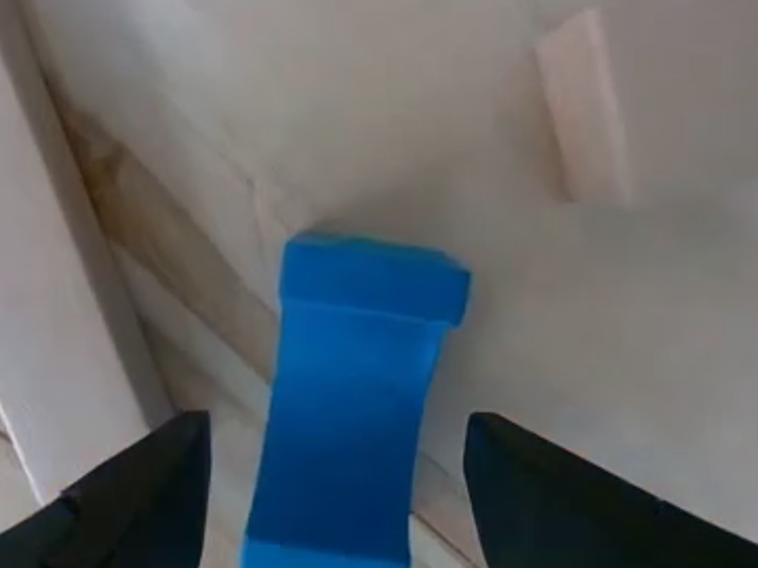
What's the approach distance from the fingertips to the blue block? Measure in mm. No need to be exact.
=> Around 10 mm forward.
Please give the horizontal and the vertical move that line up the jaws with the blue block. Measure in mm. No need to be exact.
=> Move the gripper 3 mm to the right and 23 mm up.
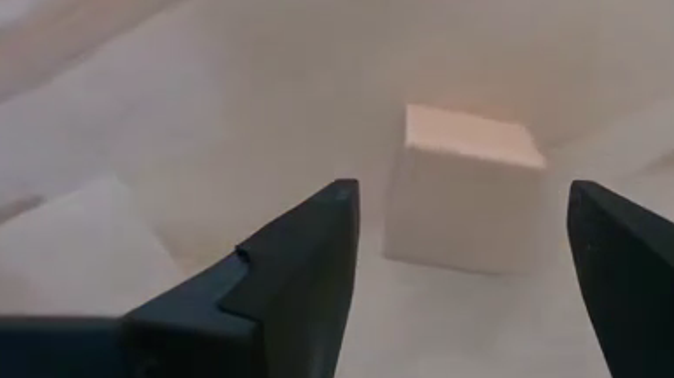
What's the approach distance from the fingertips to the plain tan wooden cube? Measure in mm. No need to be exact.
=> Around 20 mm forward.
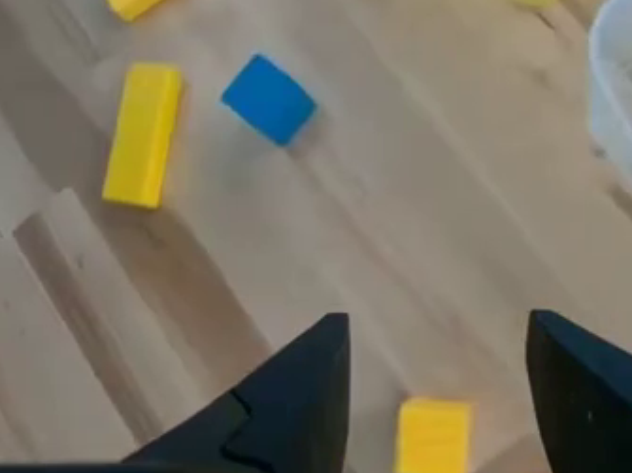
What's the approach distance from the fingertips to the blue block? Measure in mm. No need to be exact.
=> Around 208 mm forward.
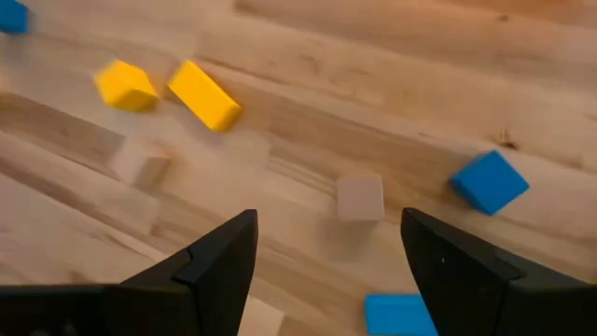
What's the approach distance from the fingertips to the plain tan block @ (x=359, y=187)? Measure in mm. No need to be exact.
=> Around 105 mm forward.
